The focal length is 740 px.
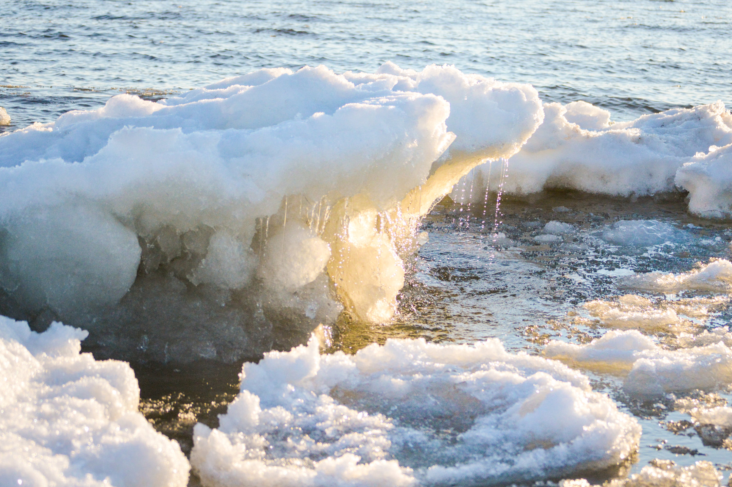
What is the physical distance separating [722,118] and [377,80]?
6.32m

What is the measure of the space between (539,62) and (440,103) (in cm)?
1479

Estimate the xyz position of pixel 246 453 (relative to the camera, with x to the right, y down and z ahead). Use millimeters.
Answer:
(-495, 873, 3105)

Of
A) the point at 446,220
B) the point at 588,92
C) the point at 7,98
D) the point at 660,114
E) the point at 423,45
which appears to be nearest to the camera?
the point at 446,220

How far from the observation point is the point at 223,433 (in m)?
3.16

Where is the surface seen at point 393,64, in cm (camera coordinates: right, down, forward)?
(20, -134, 557)

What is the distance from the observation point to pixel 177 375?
386 centimetres

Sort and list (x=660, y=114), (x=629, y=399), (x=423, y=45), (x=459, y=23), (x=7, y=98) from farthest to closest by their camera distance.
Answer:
(x=459, y=23) → (x=423, y=45) → (x=7, y=98) → (x=660, y=114) → (x=629, y=399)

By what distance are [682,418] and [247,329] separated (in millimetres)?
2305

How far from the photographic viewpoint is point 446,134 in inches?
170

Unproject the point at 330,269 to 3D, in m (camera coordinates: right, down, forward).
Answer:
(-0.22, 0.16, 4.60)

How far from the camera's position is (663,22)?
82.0ft

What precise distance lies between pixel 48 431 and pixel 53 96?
10666mm

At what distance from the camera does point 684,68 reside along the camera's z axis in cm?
1745

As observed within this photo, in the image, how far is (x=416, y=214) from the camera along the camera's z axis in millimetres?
5289

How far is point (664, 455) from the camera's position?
329 centimetres

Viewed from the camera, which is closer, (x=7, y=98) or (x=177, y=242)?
(x=177, y=242)

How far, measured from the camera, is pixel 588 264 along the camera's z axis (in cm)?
597

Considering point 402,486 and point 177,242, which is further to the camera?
point 177,242

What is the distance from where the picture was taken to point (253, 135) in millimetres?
4090

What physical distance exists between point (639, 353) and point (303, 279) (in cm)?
194

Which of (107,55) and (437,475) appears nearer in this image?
(437,475)

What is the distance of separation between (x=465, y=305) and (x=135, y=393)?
97.8 inches
